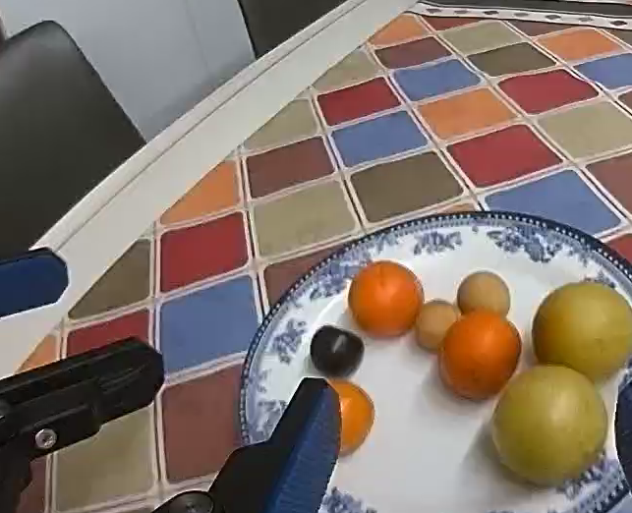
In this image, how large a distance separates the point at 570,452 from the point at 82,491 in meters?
0.256

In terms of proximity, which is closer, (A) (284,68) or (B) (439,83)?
(B) (439,83)

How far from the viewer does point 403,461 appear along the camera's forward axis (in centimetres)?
26.4

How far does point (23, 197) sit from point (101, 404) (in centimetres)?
79.4

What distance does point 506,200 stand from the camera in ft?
1.251

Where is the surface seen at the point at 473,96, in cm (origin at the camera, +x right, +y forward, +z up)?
(13.2, 49.6, 13.8)

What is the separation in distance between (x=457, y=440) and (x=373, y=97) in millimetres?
357

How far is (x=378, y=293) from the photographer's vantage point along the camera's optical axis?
308 mm

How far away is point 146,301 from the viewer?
411 millimetres

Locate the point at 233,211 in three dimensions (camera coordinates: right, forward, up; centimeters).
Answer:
(-6.4, 46.0, 3.3)

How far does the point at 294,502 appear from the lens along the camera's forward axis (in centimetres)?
9.9

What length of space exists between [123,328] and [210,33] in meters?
0.966

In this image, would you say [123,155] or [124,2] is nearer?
[123,155]

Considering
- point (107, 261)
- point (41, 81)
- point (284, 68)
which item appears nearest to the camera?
point (107, 261)

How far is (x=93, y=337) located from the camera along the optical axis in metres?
0.397

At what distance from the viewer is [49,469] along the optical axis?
32.3 cm

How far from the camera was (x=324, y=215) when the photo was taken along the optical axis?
0.423m

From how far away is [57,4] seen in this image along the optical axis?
932mm

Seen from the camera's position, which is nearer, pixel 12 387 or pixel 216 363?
pixel 12 387

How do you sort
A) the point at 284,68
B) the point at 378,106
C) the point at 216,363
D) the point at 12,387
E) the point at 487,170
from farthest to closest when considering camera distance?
the point at 284,68 → the point at 378,106 → the point at 487,170 → the point at 216,363 → the point at 12,387

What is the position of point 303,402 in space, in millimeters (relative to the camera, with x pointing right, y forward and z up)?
(-3, 119, -29)

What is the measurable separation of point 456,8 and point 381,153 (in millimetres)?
321

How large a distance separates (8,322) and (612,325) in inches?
16.87
